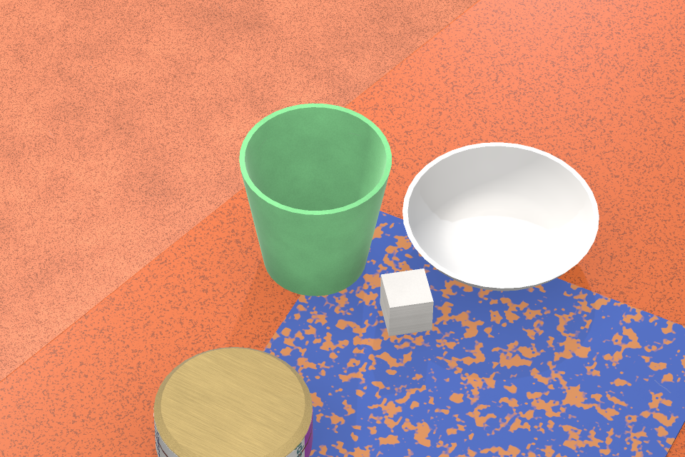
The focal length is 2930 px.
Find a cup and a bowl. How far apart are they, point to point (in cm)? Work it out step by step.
Cup: at (315, 178), depth: about 167.8 cm
Bowl: at (500, 216), depth: about 169.9 cm
Offset in the image plane: about 10.9 cm
Depth offset = 169.9 - 167.8 = 2.1 cm
Straight-line distance = sqrt(offset in the image plane^2 + depth offset^2) = sqrt(10.9^2 + 2.1^2) = 11.1 cm
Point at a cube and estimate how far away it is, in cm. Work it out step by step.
Pixel: (406, 302)
Opposite edges: (402, 271), (411, 333)
Apparent size = sqrt((411 - 402)^2 + (333 - 271)^2) = 63 px
Actual size: about 3.5 cm
Depth = focal length * actual size / apparent size = 2930 * 3.5 / 63 = 162.8 cm
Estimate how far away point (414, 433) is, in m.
1.598
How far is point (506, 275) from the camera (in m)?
1.668
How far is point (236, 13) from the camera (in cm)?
310.8
